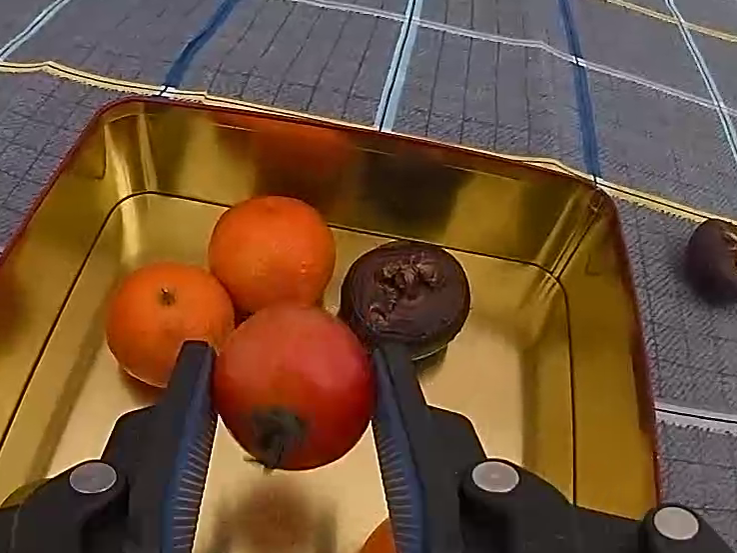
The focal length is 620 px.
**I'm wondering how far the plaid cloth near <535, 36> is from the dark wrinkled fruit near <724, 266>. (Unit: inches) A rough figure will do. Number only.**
8

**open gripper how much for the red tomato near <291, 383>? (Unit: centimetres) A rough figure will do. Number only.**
3

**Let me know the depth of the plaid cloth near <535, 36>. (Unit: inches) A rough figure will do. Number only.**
14

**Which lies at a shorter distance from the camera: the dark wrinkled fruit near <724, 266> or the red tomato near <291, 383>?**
red tomato

